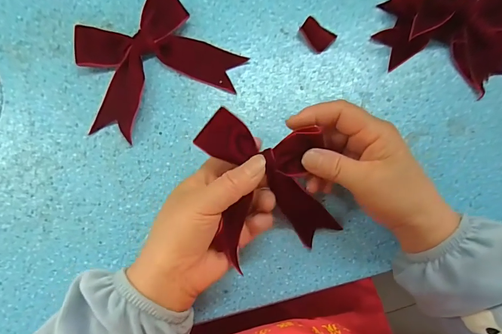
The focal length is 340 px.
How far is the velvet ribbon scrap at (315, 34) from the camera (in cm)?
34.5
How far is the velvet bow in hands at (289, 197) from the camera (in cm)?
29.3
